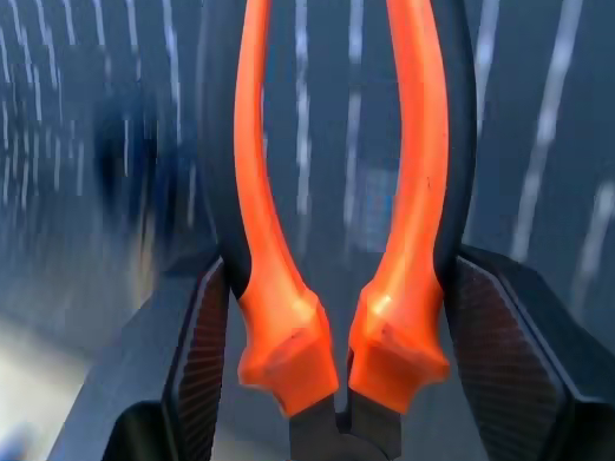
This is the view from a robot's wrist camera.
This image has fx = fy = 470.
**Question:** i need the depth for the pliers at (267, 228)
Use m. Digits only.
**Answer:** 0.087

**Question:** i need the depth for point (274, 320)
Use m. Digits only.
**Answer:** 0.086

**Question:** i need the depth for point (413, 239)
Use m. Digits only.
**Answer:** 0.086

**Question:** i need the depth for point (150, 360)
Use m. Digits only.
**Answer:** 0.064

